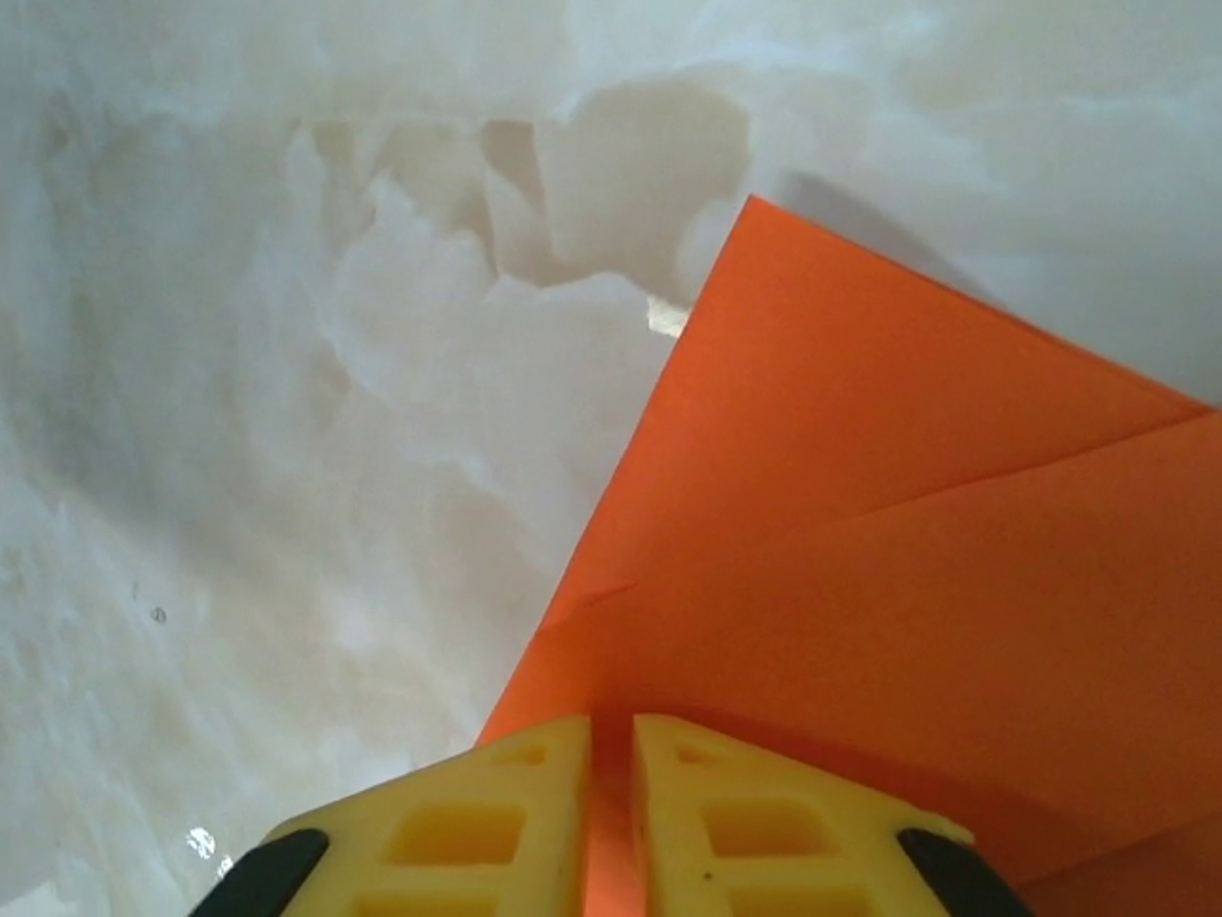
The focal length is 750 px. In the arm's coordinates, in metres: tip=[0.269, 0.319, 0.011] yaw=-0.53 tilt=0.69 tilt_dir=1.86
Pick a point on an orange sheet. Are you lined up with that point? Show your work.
Orange sheet: pixel (902, 543)
Where the gripper would land, going straight down: (616, 750)
Gap right in the picture ≈ 0.034 m
Gap up in the picture ≈ 0.027 m
Picture right, in the arm's axes = (cos(yaw), sin(yaw)) = (cos(-0.53), sin(-0.53)) = (0.863, -0.506)
Picture up, in the arm's axes = (-sin(yaw), cos(yaw)) = (0.506, 0.863)
Move = gap right · picture right + gap up · picture up = 0.034 · (0.863, -0.506) + 0.027 · (0.506, 0.863) = (0.043, 0.006) m
New position = tip + move = (0.269, 0.319) + (0.043, 0.006) = (0.312, 0.325) m
Distance to move = √(0.043² + 0.006²) = 0.043 m
Lined up (within 0.02 m)? 0.043 ≥ 0.02, so no
